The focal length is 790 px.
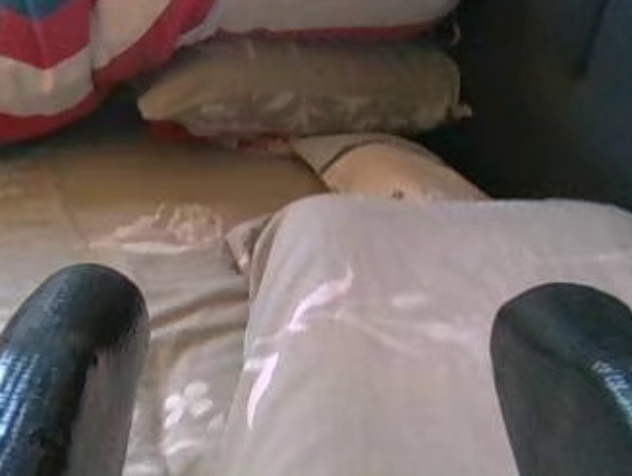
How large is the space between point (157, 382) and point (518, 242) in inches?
12.56

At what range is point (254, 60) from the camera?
86.3cm

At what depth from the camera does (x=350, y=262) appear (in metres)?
0.61

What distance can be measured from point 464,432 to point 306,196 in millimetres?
459

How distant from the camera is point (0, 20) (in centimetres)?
76.5

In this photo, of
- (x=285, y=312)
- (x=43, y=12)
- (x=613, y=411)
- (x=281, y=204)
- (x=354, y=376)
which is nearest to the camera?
(x=613, y=411)

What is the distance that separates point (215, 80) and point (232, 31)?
0.06 metres

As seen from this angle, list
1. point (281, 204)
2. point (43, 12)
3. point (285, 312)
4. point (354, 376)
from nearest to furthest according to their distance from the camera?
point (354, 376) → point (285, 312) → point (43, 12) → point (281, 204)

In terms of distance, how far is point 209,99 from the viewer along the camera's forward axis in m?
0.85

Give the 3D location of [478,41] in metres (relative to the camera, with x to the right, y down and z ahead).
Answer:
(0.196, -0.238, 0.974)

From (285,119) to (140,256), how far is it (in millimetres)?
266

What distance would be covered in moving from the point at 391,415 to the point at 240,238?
1.082ft

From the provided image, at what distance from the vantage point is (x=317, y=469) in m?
0.43

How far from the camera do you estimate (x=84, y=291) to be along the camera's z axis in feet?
0.30

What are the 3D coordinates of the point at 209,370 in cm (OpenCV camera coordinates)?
(-8.8, 10.9, 62.2)

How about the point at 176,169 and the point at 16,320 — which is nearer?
the point at 16,320

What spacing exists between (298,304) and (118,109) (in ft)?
1.57

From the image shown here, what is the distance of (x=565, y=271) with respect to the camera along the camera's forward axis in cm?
61.6

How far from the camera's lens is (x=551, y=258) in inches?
25.10

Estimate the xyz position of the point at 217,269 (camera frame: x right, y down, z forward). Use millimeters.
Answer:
(-95, 32, 734)

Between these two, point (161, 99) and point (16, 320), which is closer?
point (16, 320)

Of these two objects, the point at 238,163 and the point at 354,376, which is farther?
the point at 238,163

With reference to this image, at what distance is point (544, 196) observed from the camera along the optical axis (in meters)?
0.90
